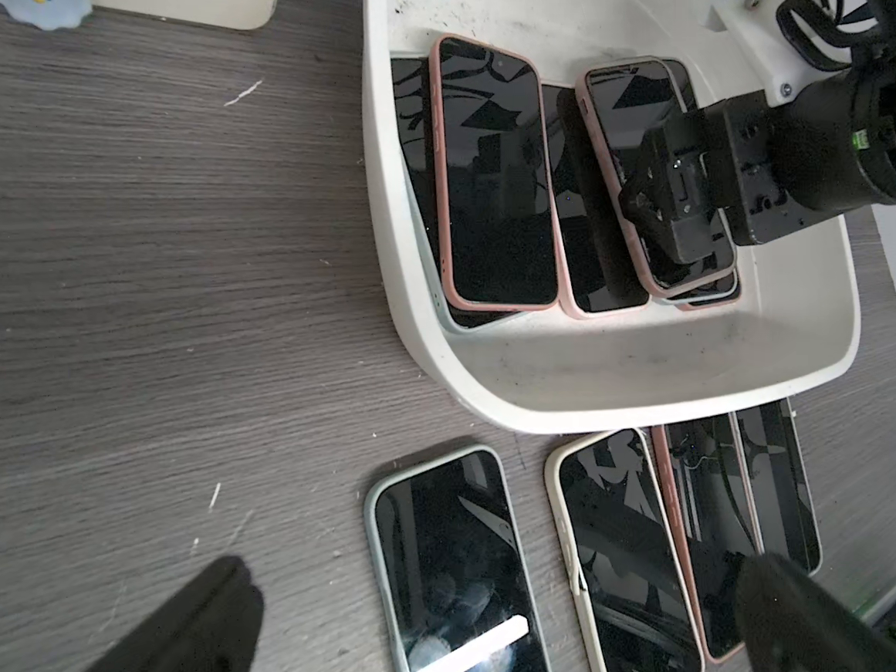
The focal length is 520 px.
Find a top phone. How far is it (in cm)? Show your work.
Pixel: (493, 180)
Edges: (486, 46), (502, 310)
Span in pixels = √((502 - 486)² + (310 - 46)²) = 264 px
Actual span ≈ 14.9 cm
Distance from the camera = focal length × actual span / span in pixels = 520 × 14.9 / 264 = 29.3 cm
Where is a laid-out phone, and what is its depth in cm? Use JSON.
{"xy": [637, 624], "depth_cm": 29.6}
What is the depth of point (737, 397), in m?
0.272
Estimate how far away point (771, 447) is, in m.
0.397
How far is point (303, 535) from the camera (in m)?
0.224
